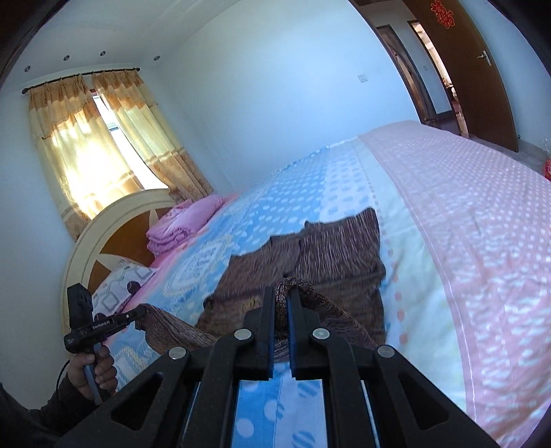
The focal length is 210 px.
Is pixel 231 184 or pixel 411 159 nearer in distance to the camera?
pixel 411 159

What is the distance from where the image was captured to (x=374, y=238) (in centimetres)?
35.6

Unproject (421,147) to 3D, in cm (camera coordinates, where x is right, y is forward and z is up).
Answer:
(52.2, 58.7, 32.6)

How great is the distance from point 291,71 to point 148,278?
2337 mm

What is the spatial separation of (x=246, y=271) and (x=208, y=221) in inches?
39.76

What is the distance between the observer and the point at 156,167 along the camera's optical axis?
5.116ft

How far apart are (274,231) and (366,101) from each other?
2044 mm

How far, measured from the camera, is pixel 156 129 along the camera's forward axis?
1669 millimetres

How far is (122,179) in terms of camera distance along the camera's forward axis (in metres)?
1.33

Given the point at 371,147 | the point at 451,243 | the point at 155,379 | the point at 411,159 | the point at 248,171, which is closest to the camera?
the point at 155,379

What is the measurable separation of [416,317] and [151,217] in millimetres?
1754

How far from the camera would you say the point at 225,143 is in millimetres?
2429

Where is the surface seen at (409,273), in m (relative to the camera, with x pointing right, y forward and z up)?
(0.192, 0.262, -0.053)

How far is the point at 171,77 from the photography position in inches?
78.01

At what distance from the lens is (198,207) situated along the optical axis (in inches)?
56.95

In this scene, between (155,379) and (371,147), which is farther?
(371,147)

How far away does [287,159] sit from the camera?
2.36 m

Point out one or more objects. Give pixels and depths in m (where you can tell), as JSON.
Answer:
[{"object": "pink strip", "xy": [464, 207]}, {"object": "pillow", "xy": [120, 278], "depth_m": 0.873}]
